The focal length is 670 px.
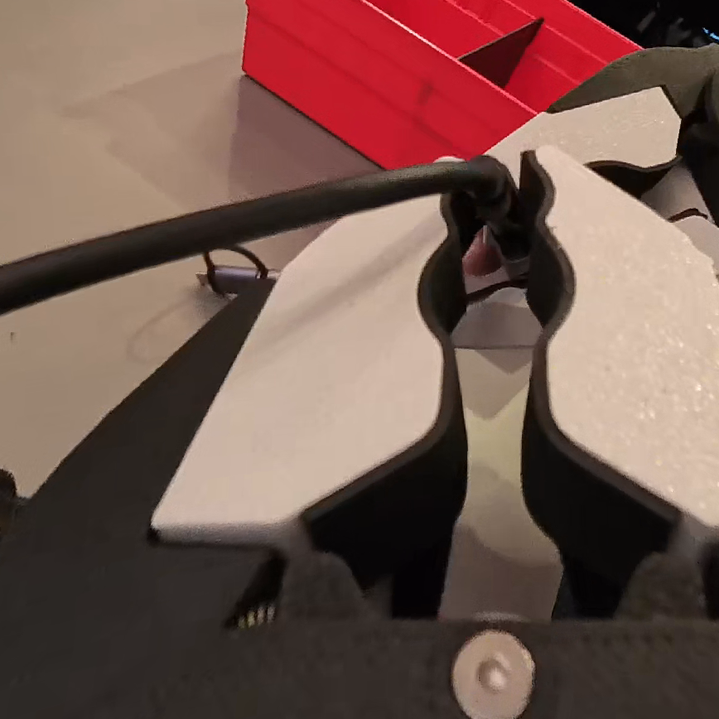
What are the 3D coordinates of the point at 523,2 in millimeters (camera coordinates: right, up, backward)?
(136, 301, -492)

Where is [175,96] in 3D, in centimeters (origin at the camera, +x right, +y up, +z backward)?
(-11.1, 17.1, -42.5)

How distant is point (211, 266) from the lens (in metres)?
0.346

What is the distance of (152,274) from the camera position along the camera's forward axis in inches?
13.48

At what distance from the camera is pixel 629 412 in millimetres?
72

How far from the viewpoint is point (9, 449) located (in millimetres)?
284

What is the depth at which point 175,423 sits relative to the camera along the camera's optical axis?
8.2cm

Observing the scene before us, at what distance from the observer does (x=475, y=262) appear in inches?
6.39

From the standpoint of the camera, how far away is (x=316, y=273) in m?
0.096

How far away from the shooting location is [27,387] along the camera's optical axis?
29.8 cm
